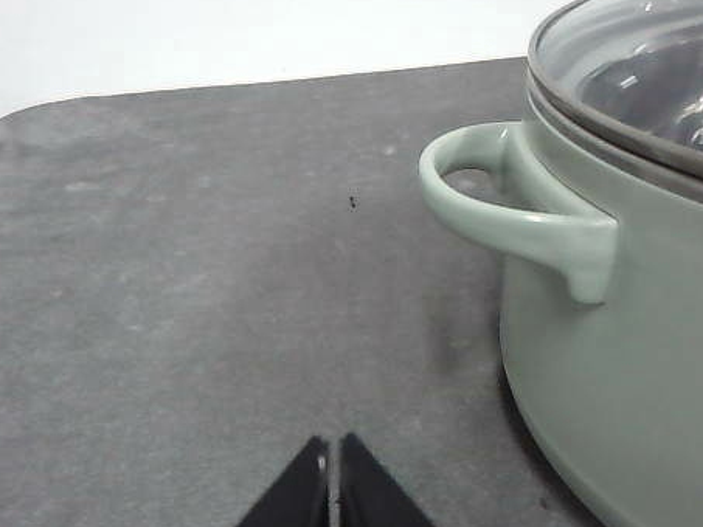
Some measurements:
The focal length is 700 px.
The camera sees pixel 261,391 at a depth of 32.3 cm.
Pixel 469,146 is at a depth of 23.2 cm.
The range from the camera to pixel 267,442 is 29.5 cm.
